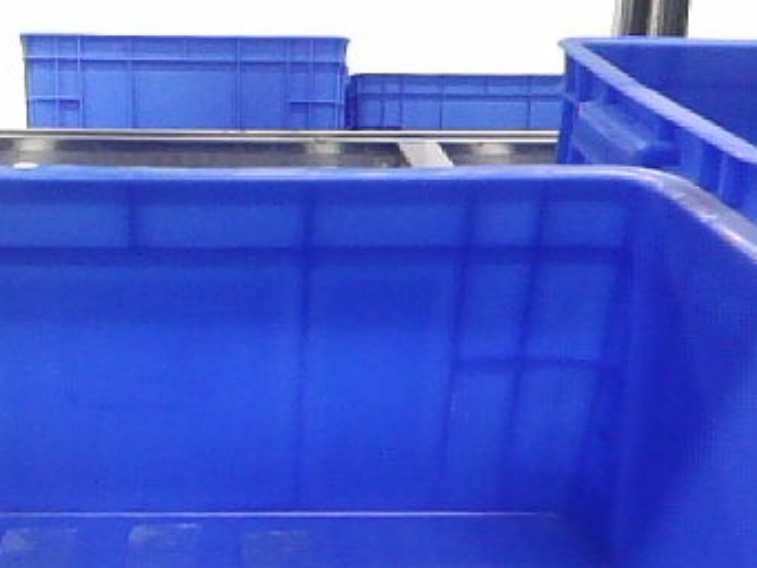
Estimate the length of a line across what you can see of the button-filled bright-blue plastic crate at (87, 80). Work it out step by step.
Physical size ≈ 41.1 cm
Edges: (27, 82), (345, 82)
Apparent size = 345 − 27 = 318 px
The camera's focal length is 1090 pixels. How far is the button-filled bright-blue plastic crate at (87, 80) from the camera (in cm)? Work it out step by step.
Depth = focal length × physical size ÷ apparent size = 1090 × 41.1 ÷ 318 = 140.9 cm
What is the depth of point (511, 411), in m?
0.472
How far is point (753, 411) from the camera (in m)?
0.346
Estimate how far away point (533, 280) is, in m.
0.446
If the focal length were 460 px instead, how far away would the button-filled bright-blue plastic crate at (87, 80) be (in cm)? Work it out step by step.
Depth = focal length × physical size ÷ apparent size = 460 × 41.1 ÷ 318 = 59.5 cm
